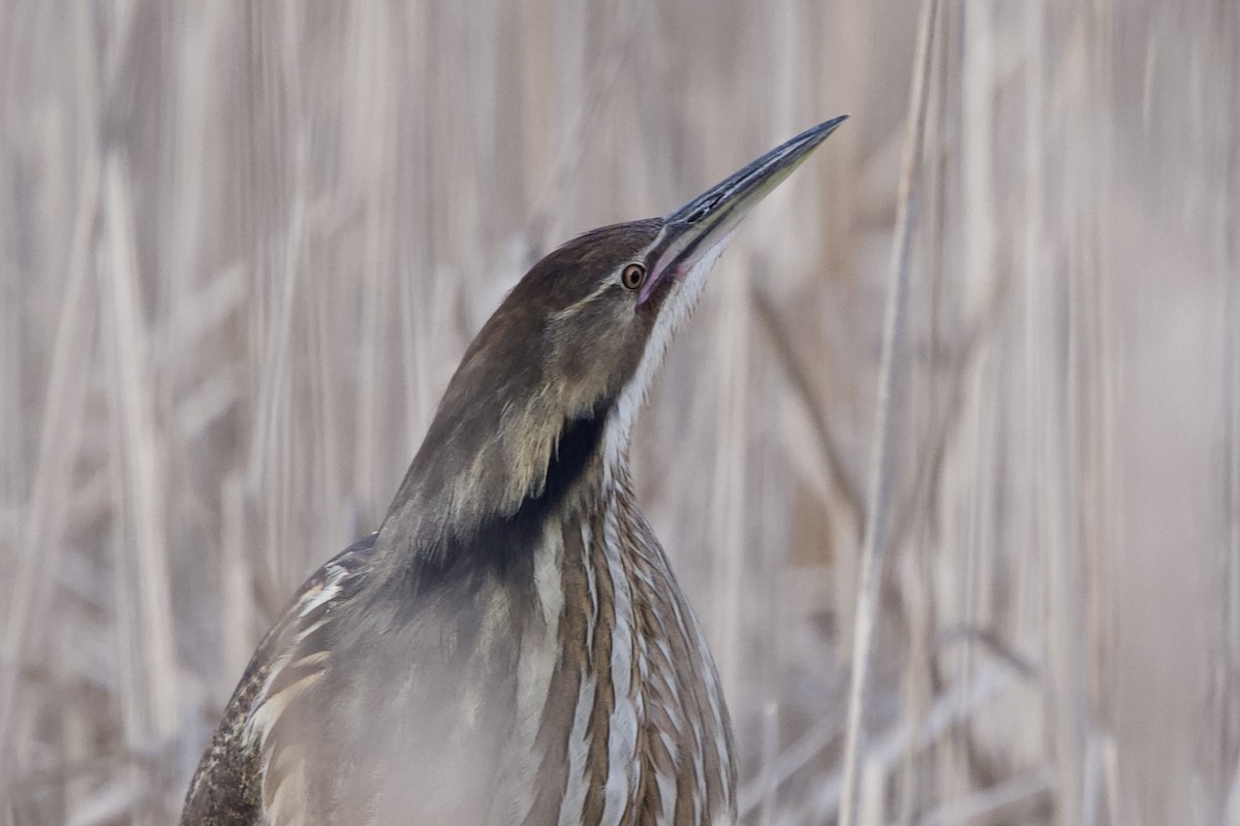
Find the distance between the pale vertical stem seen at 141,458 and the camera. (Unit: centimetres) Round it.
97 centimetres or so.
